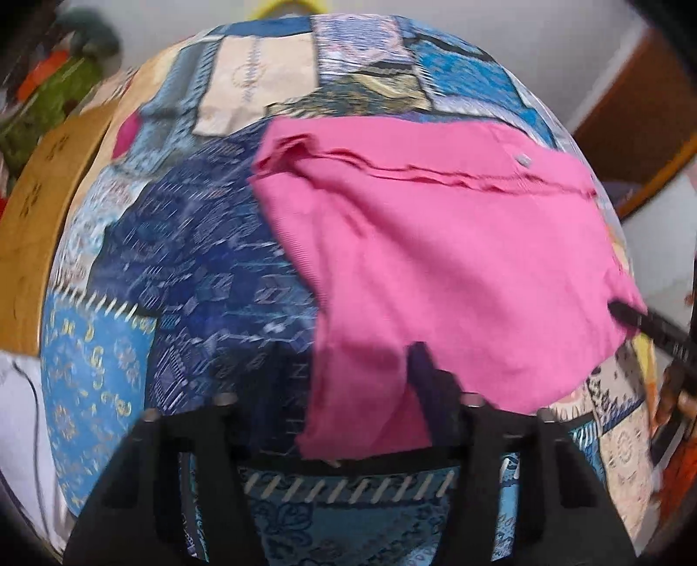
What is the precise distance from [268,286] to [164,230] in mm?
116

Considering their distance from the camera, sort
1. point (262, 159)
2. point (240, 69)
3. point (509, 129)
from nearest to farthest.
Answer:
point (262, 159) → point (509, 129) → point (240, 69)

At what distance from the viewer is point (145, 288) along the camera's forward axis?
15.7 centimetres

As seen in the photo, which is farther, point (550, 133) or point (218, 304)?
point (550, 133)

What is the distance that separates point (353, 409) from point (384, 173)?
0.426 ft

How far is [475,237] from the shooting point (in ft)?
0.447

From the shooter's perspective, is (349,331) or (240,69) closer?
(349,331)

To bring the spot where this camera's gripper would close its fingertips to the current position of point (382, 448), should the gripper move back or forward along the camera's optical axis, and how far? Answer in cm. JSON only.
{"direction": "back", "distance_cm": 2.7}

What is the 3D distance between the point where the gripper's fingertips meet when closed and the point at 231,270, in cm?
7.8

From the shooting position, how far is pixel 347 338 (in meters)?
0.118

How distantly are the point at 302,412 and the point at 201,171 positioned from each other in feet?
0.633

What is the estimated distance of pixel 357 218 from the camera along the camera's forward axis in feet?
0.450

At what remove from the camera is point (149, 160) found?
0.217 meters

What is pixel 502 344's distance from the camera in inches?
4.46

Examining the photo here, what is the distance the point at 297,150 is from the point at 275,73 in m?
0.292

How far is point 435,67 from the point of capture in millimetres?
327

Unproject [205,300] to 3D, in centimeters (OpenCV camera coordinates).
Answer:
(-8.0, 1.1, 13.4)

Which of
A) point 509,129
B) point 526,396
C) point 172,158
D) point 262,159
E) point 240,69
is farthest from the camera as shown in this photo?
point 240,69

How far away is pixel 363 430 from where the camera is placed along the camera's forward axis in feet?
0.344

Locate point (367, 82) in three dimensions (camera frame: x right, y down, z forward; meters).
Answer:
(0.024, -0.270, 0.291)

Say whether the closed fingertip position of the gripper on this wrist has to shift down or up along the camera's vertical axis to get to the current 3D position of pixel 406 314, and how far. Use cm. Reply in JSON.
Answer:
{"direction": "up", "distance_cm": 1.9}

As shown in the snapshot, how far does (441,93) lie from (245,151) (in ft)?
0.796

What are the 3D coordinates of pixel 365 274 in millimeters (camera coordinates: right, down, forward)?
(8, -3, 127)

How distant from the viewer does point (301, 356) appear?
120mm

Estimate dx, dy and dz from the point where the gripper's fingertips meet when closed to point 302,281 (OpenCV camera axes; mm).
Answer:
(-23, -34, 2)

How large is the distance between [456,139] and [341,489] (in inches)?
9.19

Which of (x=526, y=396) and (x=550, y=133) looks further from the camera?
(x=550, y=133)
